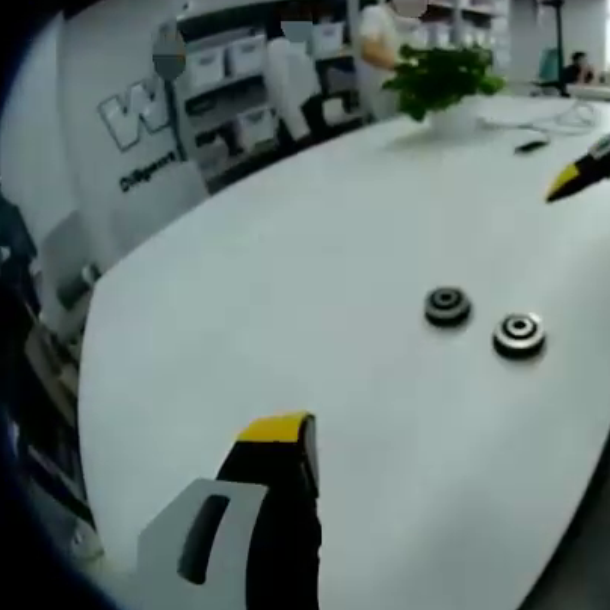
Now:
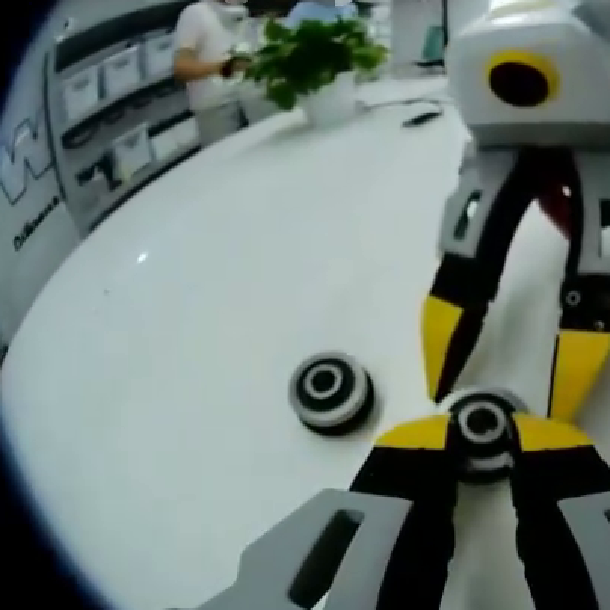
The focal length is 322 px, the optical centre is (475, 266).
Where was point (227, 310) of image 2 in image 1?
[380, 260]
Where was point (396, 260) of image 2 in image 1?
[495, 248]
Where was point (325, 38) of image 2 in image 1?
[453, 67]
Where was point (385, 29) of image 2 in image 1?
[504, 41]
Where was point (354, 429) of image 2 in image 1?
[458, 322]
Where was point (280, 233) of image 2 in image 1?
[418, 220]
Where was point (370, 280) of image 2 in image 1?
[478, 257]
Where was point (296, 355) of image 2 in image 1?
[428, 288]
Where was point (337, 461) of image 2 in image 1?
[441, 338]
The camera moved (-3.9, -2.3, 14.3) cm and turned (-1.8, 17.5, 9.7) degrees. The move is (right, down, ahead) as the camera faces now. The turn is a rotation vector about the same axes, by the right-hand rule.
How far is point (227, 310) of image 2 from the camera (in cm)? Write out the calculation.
Same point in image 1: (380, 260)
Lens distortion: too large to triangulate
Depth ≈ 19.2 cm
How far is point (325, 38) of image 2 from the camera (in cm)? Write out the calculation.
Same point in image 1: (453, 67)
Lens distortion: too large to triangulate
Depth ≈ 52.5 cm
